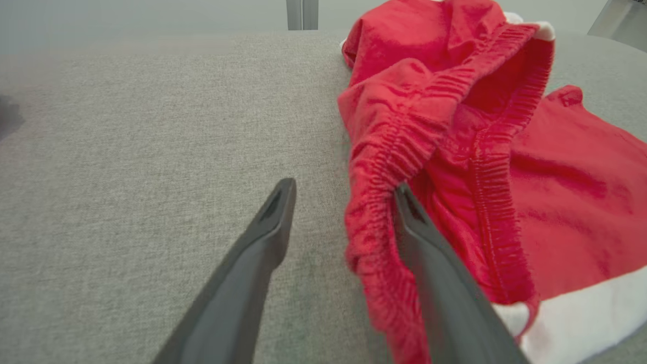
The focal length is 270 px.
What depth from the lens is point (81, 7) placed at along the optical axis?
507 mm

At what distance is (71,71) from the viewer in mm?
244

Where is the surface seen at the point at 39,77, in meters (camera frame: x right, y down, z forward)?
(-0.263, -0.097, 0.240)

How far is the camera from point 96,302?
0.12m

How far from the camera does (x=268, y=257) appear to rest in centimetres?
8.1

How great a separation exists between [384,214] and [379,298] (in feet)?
0.10

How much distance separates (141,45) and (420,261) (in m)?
0.35

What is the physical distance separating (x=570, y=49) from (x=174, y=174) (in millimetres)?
506

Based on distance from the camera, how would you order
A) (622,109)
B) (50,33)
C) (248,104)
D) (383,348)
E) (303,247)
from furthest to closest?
(50,33), (622,109), (248,104), (303,247), (383,348)

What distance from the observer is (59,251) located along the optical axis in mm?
132

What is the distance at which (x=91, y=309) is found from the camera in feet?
0.39

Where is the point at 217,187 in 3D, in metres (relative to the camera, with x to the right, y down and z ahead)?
(-0.062, 0.003, 0.159)

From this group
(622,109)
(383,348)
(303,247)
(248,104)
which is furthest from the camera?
(622,109)

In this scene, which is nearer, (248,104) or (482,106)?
(482,106)

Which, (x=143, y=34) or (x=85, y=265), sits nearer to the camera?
(x=85, y=265)

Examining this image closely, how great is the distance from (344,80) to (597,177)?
0.644 ft

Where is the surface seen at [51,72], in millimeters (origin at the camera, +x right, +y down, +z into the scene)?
(-256, -102, 244)

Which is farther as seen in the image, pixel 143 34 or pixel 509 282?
pixel 143 34

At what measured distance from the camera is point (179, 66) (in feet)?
0.82

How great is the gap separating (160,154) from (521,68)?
0.22 m

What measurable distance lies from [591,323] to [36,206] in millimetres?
292

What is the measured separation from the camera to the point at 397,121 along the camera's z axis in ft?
0.36

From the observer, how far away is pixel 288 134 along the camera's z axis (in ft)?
0.62
